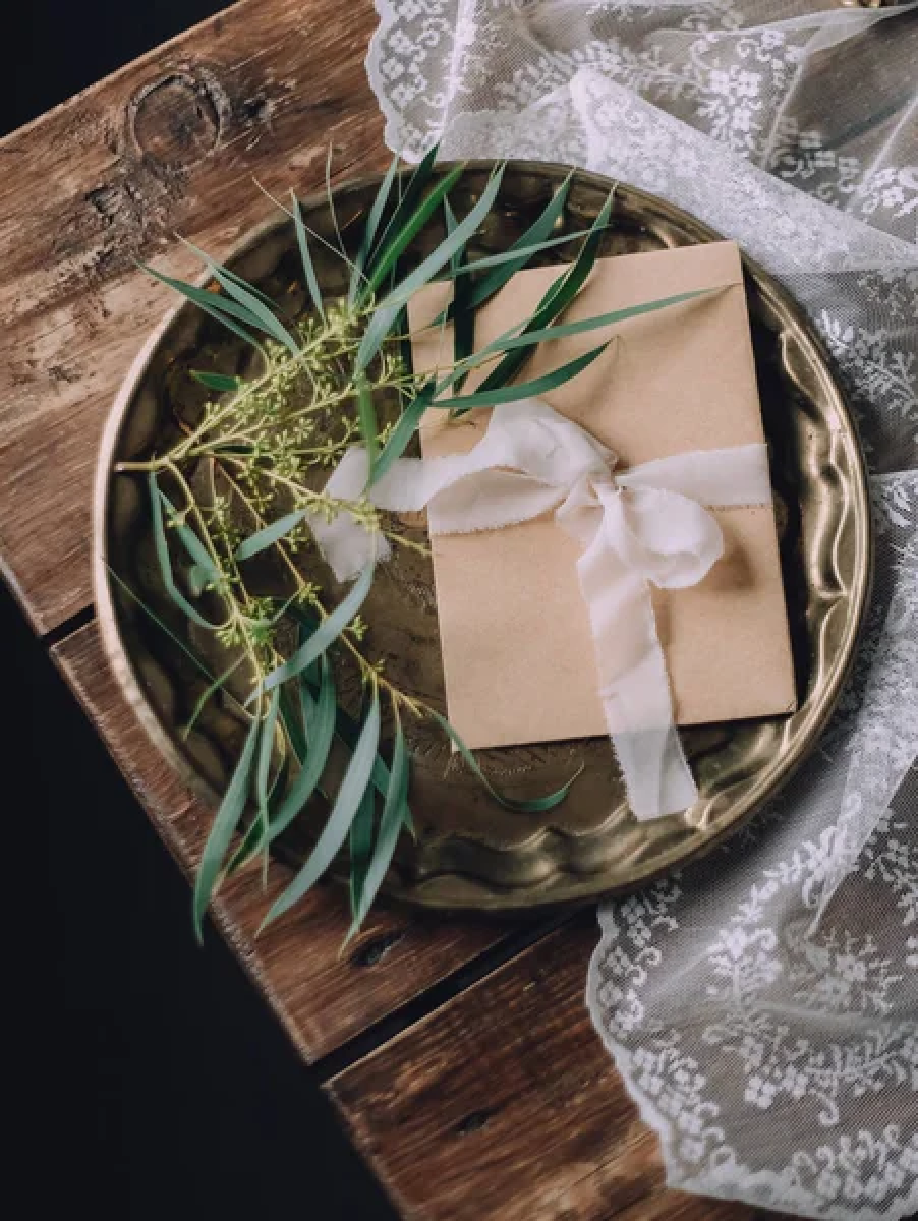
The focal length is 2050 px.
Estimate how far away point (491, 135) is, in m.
0.843
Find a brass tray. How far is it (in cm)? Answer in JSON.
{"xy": [406, 591], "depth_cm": 80.7}
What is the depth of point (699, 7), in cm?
85.7
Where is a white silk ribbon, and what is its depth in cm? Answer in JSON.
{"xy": [607, 566], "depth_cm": 79.2}
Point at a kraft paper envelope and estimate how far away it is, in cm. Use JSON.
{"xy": [538, 560], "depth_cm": 80.3}
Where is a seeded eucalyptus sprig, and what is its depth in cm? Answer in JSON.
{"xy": [285, 497], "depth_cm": 80.9}
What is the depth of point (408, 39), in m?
0.853
